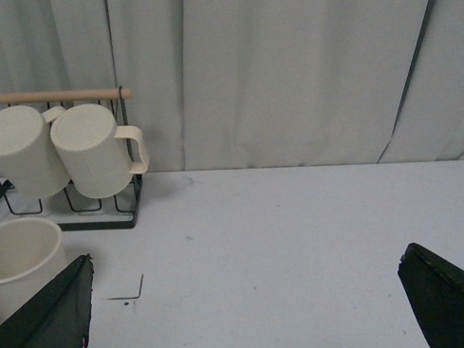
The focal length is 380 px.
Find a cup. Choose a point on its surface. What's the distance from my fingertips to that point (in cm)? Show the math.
Where the fingertips would meet: at (230, 257), depth ≈ 10.0 cm
Cup: at (87, 137), depth ≈ 42.2 cm
Ahead = object depth - fingertip depth = 42.2 - 10.0 = 32.2 cm
Right of the fingertips ≈ -13.4 cm
Down from the fingertips ≈ -6.2 cm
Straight-line distance = sqrt(ahead^2 + right^2 + down^2) = sqrt(32.2^2 + (-13.4)^2 + (-6.2)^2) = 35.4 cm
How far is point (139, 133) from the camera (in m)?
0.439
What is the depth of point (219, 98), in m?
0.558
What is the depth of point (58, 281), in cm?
8.6
